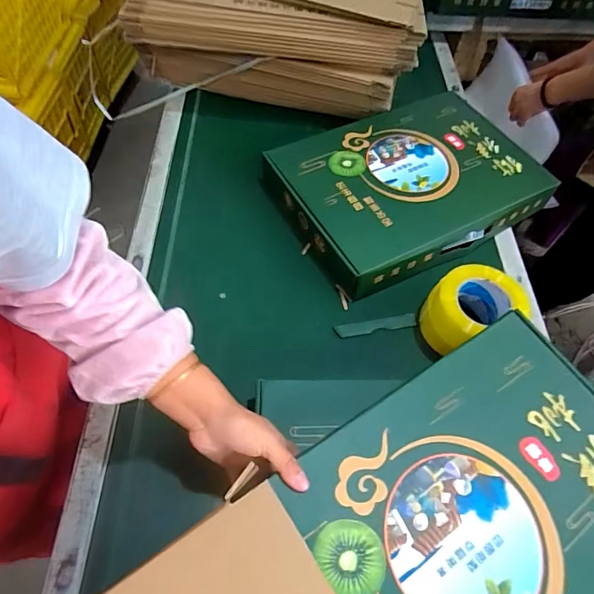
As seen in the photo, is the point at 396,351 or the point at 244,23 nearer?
the point at 396,351

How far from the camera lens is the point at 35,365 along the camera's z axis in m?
0.494

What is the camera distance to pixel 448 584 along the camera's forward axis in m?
0.382

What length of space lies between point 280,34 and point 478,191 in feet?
1.470

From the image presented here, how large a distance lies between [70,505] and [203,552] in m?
0.240

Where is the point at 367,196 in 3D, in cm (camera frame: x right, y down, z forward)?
(11.7, -16.6, 72.1)

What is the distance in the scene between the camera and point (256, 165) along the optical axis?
81.6 centimetres

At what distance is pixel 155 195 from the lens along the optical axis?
793 millimetres

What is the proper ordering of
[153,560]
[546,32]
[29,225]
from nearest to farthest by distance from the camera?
[29,225] → [153,560] → [546,32]

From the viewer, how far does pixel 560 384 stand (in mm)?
482

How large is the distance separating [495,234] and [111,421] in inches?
27.03

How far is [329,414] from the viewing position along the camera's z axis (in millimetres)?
535

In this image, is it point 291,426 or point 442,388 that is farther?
point 291,426

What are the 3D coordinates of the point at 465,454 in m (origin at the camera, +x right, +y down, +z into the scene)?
(0.168, 0.157, 0.437)

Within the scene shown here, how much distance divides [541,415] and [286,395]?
0.285 m

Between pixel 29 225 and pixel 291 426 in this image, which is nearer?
pixel 29 225

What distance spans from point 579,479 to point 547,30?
42.37 inches

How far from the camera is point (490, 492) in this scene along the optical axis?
420mm

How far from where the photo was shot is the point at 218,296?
0.704 m

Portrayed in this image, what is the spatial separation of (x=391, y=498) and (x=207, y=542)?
171 mm

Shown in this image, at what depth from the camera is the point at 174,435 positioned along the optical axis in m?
0.572

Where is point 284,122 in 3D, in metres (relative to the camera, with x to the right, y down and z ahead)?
(-0.027, -0.374, 0.938)

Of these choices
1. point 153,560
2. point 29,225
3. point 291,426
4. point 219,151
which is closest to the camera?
point 29,225
